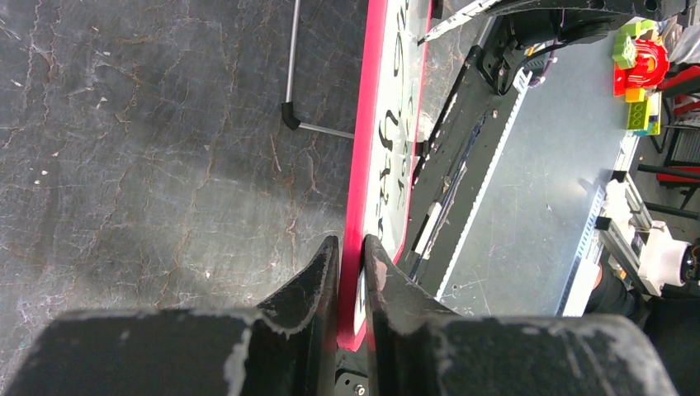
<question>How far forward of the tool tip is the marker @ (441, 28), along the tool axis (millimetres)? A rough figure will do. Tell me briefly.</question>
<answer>201 mm or so.</answer>
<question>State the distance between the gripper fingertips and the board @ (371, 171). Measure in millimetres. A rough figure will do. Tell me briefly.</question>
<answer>Around 36 mm, I'd say.</answer>
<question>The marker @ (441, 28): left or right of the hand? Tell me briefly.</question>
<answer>The marker @ (441, 28)? right.</answer>
